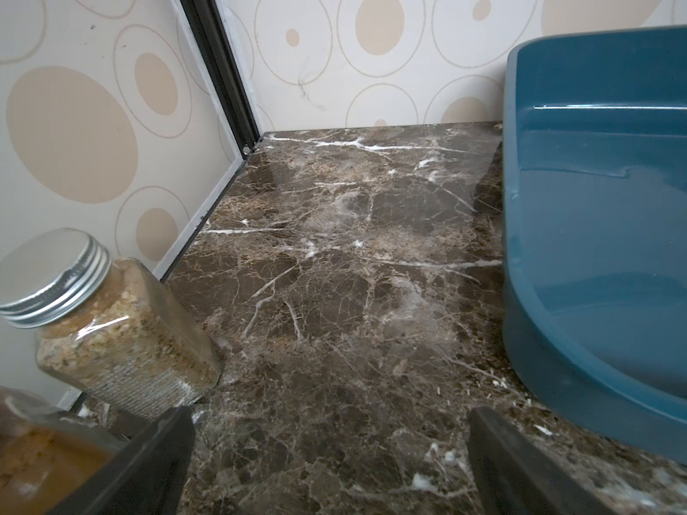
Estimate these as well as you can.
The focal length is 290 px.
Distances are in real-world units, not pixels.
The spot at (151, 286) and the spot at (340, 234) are 15.8 centimeters apart.
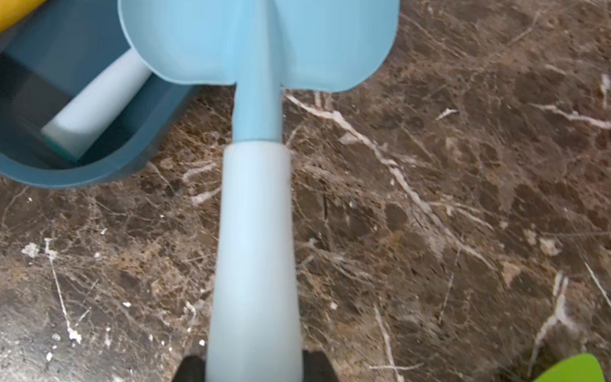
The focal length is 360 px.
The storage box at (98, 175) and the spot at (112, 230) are 7.7 centimeters apart.
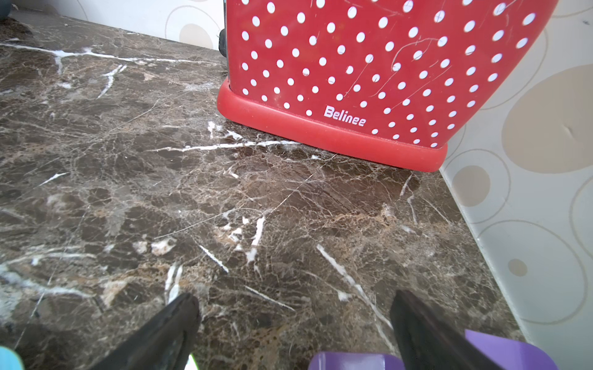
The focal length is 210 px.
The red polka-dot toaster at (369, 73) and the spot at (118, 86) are 28.4 centimeters apart.
